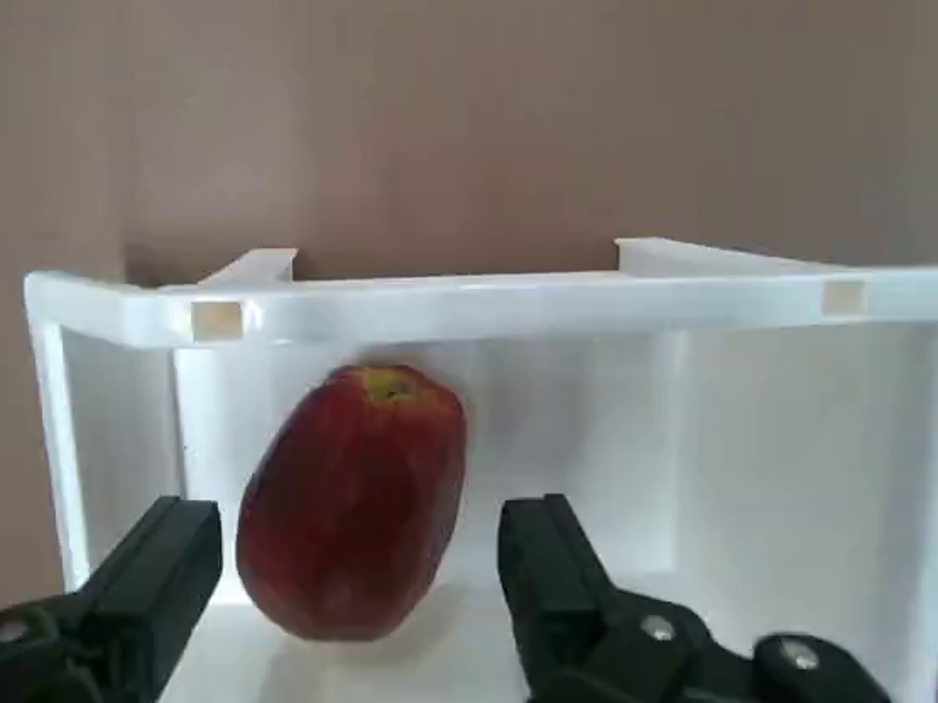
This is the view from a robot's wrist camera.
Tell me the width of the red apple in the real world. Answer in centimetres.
7

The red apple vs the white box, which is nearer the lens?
red apple

